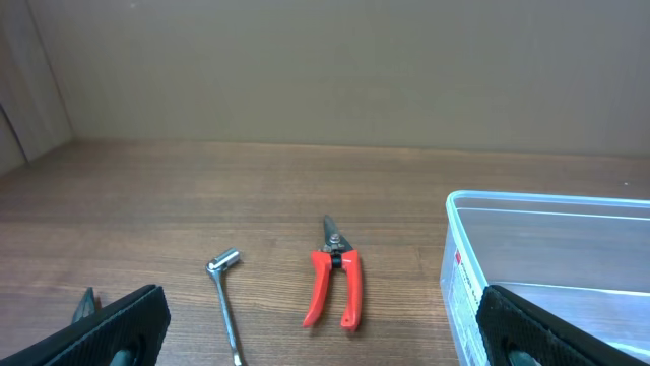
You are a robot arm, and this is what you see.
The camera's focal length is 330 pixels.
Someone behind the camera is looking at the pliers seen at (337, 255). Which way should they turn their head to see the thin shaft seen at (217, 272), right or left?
left
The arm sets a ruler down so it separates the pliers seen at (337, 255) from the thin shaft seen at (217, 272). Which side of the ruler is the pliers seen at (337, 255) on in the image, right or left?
right
